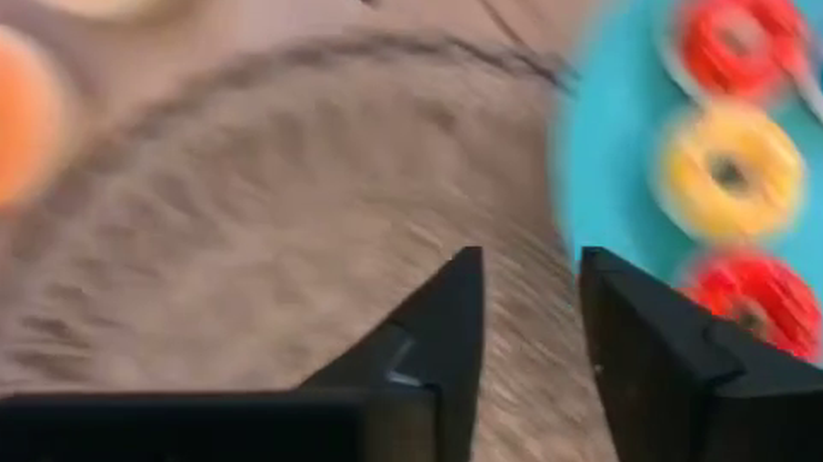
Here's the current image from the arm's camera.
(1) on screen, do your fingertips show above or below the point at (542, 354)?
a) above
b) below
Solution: a) above
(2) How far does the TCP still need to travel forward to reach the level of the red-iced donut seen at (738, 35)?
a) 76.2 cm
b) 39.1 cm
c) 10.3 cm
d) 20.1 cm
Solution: c) 10.3 cm
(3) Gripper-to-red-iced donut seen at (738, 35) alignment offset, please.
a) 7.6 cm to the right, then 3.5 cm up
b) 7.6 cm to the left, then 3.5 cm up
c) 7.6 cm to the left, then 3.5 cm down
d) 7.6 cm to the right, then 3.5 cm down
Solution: a) 7.6 cm to the right, then 3.5 cm up
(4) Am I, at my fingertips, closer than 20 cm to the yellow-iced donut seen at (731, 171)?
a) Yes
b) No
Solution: a) Yes
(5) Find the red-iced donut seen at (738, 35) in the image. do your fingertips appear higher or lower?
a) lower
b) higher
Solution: a) lower
